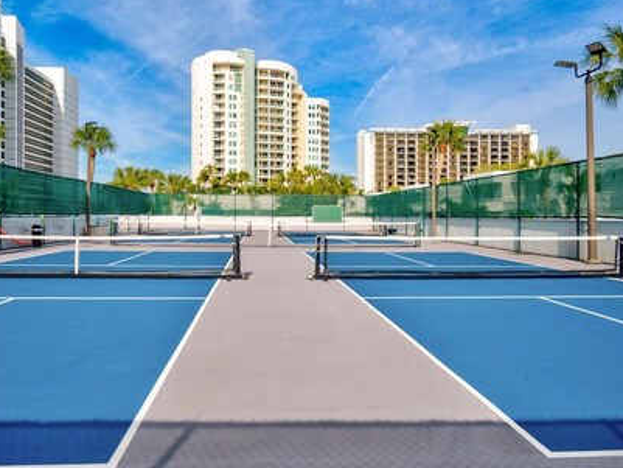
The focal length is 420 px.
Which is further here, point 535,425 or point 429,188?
point 429,188

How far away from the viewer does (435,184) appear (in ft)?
87.9

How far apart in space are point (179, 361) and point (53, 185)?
22.3 meters

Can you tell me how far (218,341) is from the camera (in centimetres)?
606

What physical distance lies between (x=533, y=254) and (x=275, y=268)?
12407mm

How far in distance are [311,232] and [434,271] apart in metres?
20.4

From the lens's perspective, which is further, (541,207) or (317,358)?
(541,207)

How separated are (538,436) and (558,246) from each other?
653 inches

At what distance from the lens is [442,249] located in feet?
71.6

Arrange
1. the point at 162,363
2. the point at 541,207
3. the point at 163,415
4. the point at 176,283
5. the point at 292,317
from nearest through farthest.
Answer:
the point at 163,415, the point at 162,363, the point at 292,317, the point at 176,283, the point at 541,207

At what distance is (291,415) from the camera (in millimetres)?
3978

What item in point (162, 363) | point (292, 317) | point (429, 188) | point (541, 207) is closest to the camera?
point (162, 363)

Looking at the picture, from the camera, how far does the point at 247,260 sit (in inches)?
606

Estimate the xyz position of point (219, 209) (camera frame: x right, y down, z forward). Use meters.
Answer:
(-10.22, -2.75, 46.02)

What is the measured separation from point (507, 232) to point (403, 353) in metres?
18.1

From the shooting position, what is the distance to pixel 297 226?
4274cm

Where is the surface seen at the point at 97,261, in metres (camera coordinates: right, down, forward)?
(-7.73, 1.01, 14.75)

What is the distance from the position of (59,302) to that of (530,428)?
27.5 feet

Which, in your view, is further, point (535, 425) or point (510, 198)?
point (510, 198)

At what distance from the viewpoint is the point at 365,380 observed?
191 inches

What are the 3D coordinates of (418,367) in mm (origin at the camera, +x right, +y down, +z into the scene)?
(1261, 1592, 5276)

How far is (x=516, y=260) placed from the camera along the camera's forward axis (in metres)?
17.3

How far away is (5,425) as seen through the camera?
3.57m
